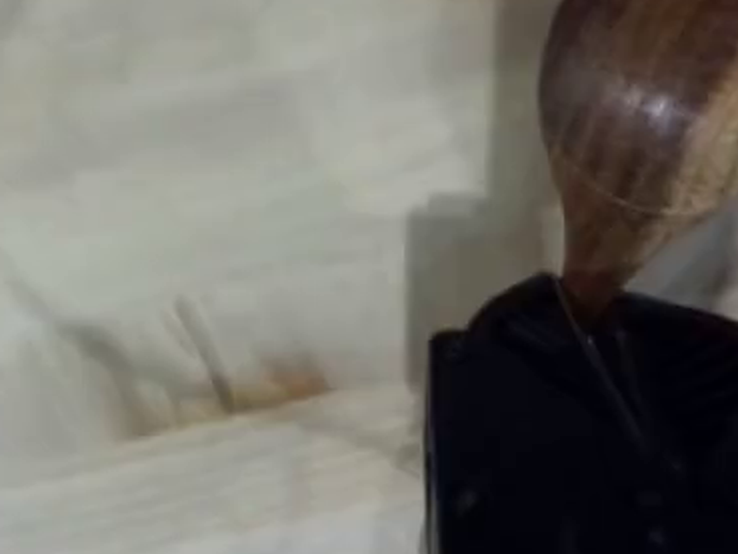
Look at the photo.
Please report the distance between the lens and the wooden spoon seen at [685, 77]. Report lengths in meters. 0.154m
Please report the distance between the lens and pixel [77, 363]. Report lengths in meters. 0.255m
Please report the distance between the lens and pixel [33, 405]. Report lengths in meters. 0.260m
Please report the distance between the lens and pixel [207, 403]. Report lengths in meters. 0.258m
